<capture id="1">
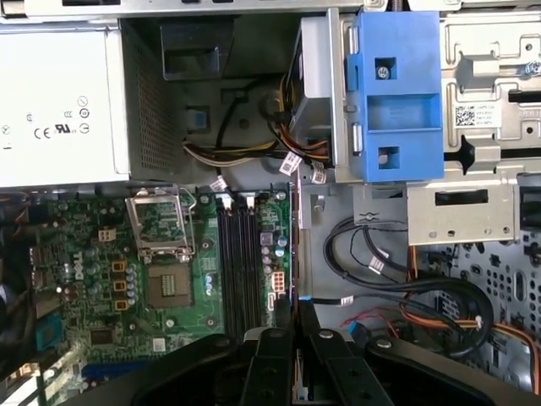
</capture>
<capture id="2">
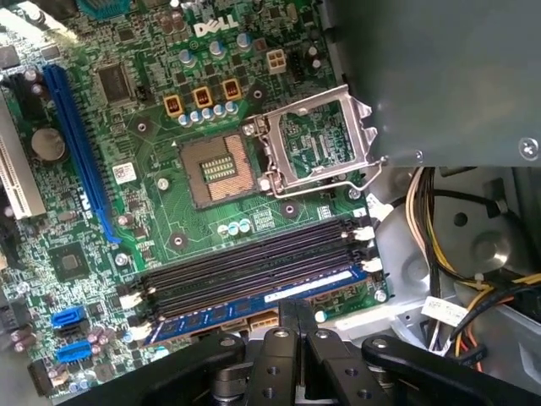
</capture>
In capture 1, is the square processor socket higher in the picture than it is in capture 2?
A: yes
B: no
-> B
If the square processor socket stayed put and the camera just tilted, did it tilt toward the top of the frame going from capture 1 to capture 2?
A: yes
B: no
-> B
